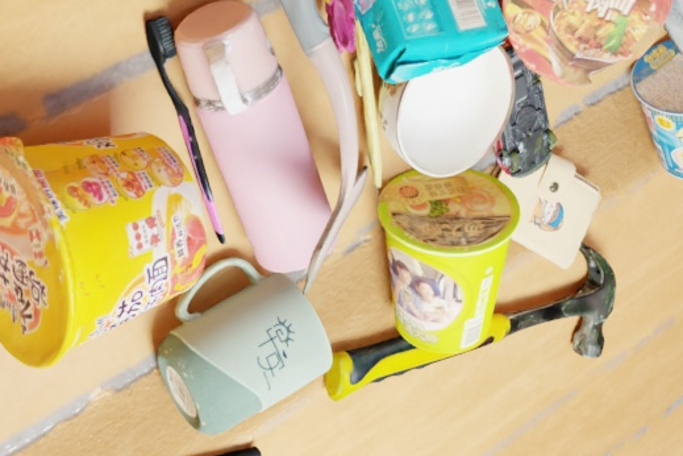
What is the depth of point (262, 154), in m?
0.795
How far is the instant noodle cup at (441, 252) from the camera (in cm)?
97.2
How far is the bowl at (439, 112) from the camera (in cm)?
92.5
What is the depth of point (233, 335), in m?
0.843
